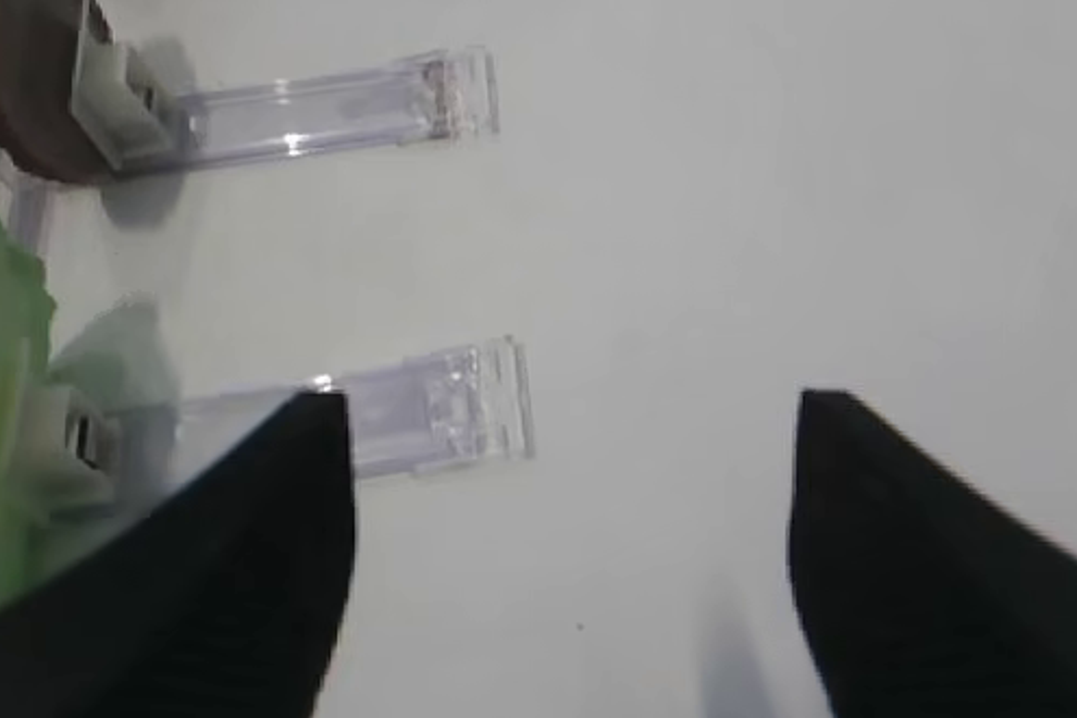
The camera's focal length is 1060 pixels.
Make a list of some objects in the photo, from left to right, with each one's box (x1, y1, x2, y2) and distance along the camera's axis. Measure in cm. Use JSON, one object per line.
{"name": "clear plastic strip", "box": [111, 337, 533, 503], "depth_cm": 33.6}
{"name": "clear plastic strip", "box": [120, 48, 498, 178], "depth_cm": 40.3}

